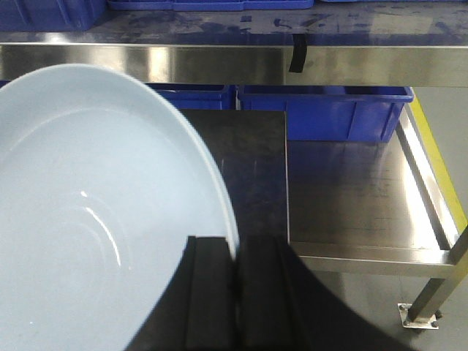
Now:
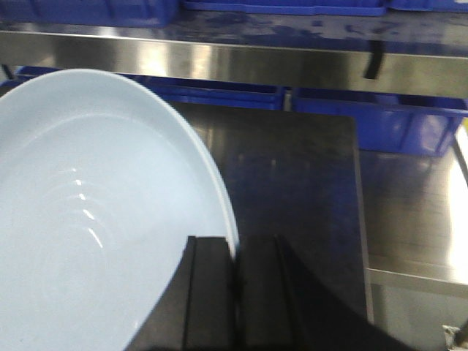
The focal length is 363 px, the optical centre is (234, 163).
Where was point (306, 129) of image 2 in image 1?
[241, 127]
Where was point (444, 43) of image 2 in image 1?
[369, 33]
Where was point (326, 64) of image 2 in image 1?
[253, 60]
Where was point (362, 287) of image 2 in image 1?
hidden
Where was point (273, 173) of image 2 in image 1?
hidden
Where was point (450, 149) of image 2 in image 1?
[394, 134]
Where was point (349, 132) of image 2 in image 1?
[283, 127]
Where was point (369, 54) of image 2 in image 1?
[293, 48]
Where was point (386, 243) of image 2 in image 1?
[338, 230]
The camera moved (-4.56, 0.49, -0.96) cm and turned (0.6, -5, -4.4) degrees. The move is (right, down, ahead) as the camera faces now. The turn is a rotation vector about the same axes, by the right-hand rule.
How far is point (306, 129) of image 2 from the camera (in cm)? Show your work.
In image 1: (241, 127)
Lens distortion: small
Corrected for the turn = (241, 127) rotated by (-0.6, 5, 4.4) degrees = (275, 133)
Parallax in x = 275 − 306 = -31 px
Pixels from centre = 275 − 234 = 41 px
Depth = (focal length × move right − pixels from centre × move ahead) / parallax = (363 × (-4.56) − 41 × (-0.96)) / (-31) = (-1655.28 − (-39.36)) / (-31) = -1615.92 / (-31) = 52.1 cm
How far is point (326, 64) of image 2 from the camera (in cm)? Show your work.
In image 1: (253, 60)
Lens distortion: small
Corrected for the turn = (253, 60) rotated by (-0.6, 5, 4.4) degrees = (293, 66)
Parallax in x = 293 − 326 = -33 px
Pixels from centre = 293 − 234 = 59 px
Depth = (focal length × move right − pixels from centre × move ahead) / parallax = (363 × (-4.56) − 59 × (-0.96)) / (-33) = (-1655.28 − (-56.64)) / (-33) = -1598.64 / (-33) = 48.4 cm
